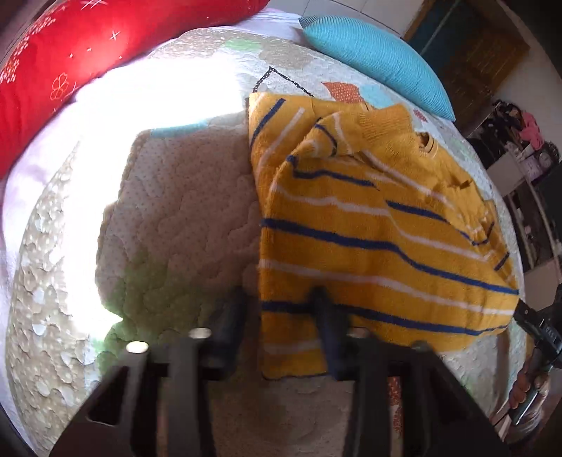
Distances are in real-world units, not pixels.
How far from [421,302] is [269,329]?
0.347 feet

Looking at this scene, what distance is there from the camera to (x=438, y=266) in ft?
0.441

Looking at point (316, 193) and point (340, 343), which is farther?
point (316, 193)

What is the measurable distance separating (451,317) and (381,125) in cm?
16.8

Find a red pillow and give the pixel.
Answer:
(60, 60)

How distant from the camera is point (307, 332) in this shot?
0.105 m

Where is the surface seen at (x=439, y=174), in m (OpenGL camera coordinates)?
(0.231, 0.087, -0.239)

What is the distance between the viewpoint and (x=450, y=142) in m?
0.341

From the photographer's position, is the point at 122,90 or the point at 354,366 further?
the point at 122,90

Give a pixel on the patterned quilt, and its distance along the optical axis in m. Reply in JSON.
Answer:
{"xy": [176, 211], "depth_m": 0.126}

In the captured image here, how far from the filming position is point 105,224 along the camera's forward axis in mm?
106

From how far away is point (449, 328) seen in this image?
0.388 feet

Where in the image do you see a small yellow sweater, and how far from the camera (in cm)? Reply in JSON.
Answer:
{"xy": [369, 225], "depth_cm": 12.9}

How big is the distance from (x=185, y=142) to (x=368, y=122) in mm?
150

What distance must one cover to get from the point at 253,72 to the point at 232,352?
30.3 cm

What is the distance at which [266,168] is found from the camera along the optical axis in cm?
14.2

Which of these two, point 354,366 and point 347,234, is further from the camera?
point 347,234

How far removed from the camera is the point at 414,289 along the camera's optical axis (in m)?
0.124

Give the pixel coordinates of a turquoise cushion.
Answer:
[379,60]

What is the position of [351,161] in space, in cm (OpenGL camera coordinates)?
(5.7, 5.8, -15.6)

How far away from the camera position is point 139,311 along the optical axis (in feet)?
0.315
